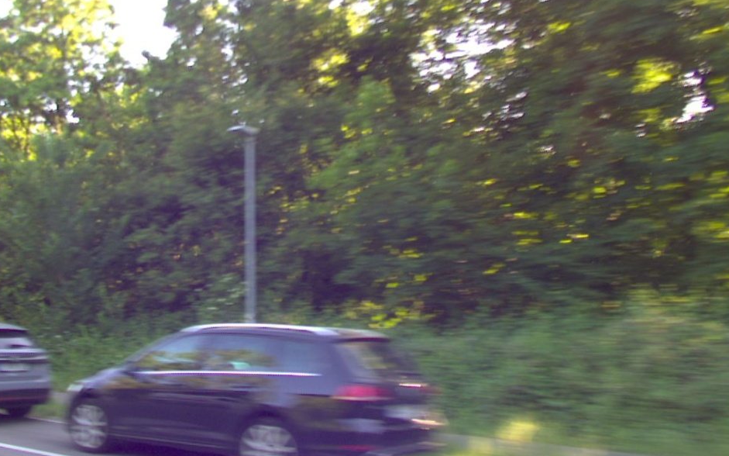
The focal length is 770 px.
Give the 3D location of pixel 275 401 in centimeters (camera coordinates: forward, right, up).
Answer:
(697, -81, -154)

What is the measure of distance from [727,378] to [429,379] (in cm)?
601

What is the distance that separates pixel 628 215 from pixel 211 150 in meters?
9.95

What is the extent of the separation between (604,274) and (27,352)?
38.4ft

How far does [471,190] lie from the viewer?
18183mm

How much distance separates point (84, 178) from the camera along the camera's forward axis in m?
19.8

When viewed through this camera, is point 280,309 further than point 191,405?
Yes

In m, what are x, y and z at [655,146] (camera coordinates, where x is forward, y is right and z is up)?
(17.33, 5.74, 1.54)

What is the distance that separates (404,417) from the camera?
6983mm

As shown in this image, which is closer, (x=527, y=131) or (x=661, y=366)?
(x=661, y=366)

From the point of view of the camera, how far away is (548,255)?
17753 millimetres

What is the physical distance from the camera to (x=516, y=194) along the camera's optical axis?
20.5m

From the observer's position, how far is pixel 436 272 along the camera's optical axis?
673 inches

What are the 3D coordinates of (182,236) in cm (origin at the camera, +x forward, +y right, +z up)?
(2001, -478, -17)

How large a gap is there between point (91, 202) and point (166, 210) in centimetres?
226

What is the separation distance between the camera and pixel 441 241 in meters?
18.2

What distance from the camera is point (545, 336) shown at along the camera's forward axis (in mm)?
15318

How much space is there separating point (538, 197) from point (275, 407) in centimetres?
1340

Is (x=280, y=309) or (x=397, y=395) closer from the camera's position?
(x=397, y=395)

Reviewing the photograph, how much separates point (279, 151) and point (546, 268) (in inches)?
302

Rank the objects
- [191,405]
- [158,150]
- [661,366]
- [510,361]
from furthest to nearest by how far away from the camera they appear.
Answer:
[158,150] → [510,361] → [661,366] → [191,405]

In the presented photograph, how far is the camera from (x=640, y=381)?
469 inches

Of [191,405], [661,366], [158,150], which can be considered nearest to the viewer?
[191,405]
